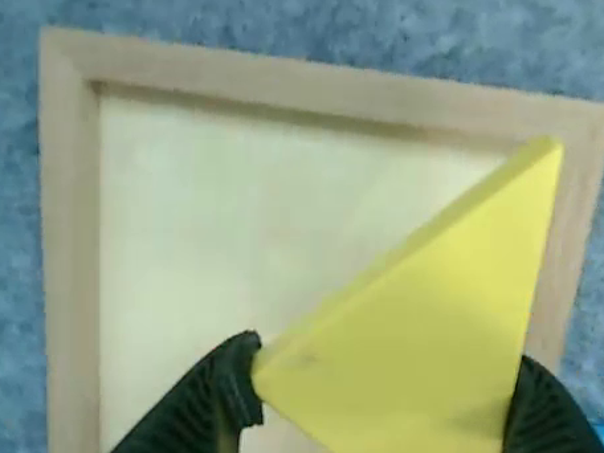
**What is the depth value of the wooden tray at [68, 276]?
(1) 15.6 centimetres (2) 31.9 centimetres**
(1) 15.6 centimetres

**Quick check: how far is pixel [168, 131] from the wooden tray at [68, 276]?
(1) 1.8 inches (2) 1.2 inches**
(1) 1.8 inches

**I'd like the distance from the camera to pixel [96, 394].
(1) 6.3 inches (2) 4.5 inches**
(1) 6.3 inches

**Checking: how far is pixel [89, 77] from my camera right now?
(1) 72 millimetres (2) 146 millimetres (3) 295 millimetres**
(2) 146 millimetres

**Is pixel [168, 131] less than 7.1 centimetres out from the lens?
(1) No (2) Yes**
(1) No

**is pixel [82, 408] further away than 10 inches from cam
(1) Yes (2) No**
(2) No

